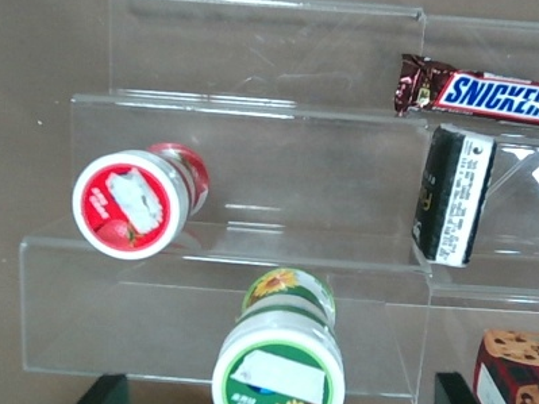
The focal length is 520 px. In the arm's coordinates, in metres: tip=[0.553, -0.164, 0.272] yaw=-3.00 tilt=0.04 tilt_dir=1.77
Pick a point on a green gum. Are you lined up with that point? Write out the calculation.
Green gum: pixel (278, 379)
Where the gripper would land: (305, 211)
Error right in the picture ≈ -0.006 m
Error up in the picture ≈ -0.027 m
Picture right, in the arm's axes = (cos(yaw), sin(yaw)) = (cos(-3.00), sin(-3.00)) = (-0.990, -0.141)
Picture up, in the arm's axes = (-sin(yaw), cos(yaw)) = (0.141, -0.990)
Move = error right × picture right + error up × picture up = -0.006 × (-0.990, -0.141) + (-0.027) × (0.141, -0.990) = (0.002, 0.028) m
Target = tip + move = (0.553, -0.164) + (0.002, 0.028) = (0.555, -0.136) m
Distance to move = √(0.002² + 0.028²) = 0.028 m
Lined up (within 0.02 m)? 0.028 ≥ 0.02, so no
